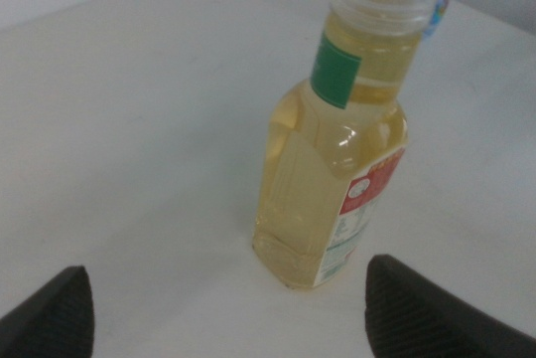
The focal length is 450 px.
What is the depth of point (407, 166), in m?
0.387
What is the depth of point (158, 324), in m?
0.283
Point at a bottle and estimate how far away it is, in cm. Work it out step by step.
Position in the image: (338, 134)
Opposite edges: (269, 125), (402, 152)
Apparent span = sqrt((402 - 269)**2 + (152 - 125)**2) = 136 px
Actual span ~ 6.7 cm
Distance from the camera = focal length * actual span / apparent span = 450 * 6.7 / 136 = 22.2 cm
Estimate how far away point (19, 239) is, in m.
0.321
